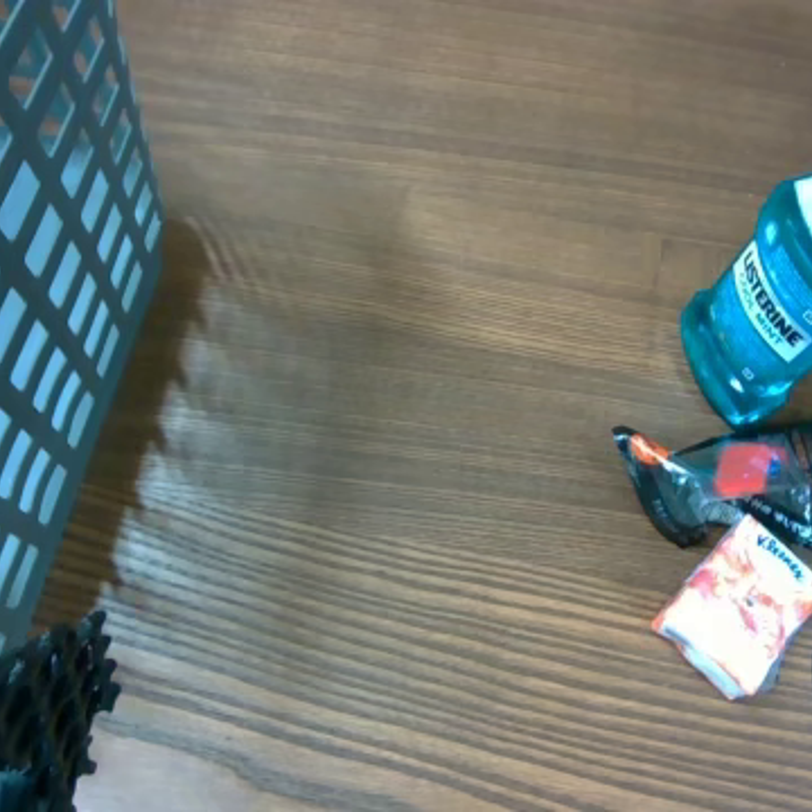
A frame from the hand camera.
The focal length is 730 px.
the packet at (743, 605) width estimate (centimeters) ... 5.2
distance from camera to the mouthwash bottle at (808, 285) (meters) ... 0.316
